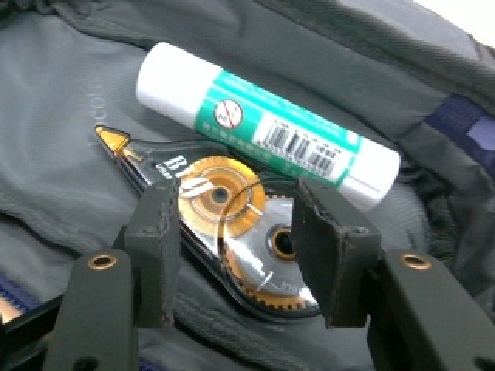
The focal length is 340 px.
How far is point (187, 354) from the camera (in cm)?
10.4
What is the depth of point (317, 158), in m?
0.12
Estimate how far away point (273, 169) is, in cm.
12.0
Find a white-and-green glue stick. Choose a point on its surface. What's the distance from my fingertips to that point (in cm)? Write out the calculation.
Where the fingertips would meet: at (236, 211), depth ~ 11.2 cm
White-and-green glue stick: at (269, 129), depth ~ 11.5 cm
Ahead = object depth - fingertip depth = 11.5 - 11.2 = 0.3 cm
Right of the fingertips ~ 1.2 cm
Down from the fingertips ~ -2.8 cm
Distance = sqrt(ahead**2 + right**2 + down**2) = sqrt(0.3**2 + 1.2**2 + (-2.8)**2) = 3.1 cm
